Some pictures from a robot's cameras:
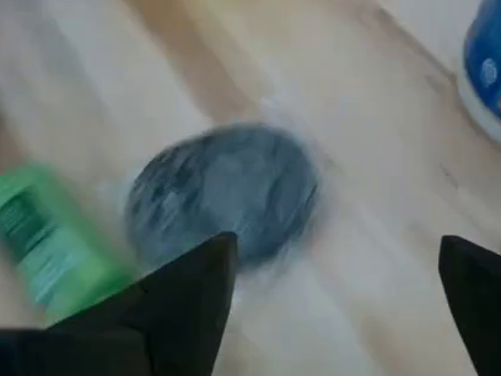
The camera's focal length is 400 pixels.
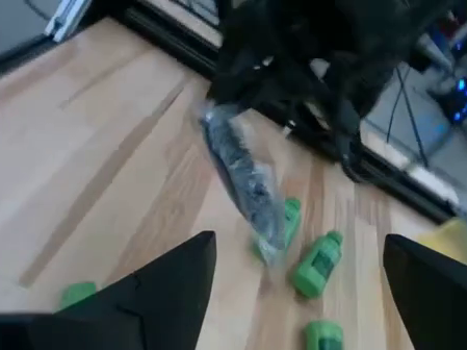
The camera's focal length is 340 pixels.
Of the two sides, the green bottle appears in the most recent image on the right.
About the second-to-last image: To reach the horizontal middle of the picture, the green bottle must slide right.
